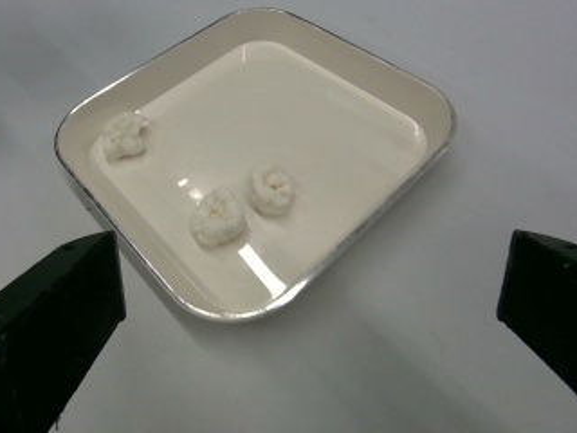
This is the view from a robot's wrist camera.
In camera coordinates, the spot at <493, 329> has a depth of six inches.
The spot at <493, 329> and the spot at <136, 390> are five inches apart.
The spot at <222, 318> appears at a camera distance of five inches.
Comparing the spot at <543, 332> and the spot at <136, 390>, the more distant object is the spot at <136, 390>.
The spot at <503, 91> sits eight inches from the camera.
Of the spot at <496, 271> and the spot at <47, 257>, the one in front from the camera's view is the spot at <47, 257>.
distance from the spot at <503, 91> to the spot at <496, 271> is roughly four inches
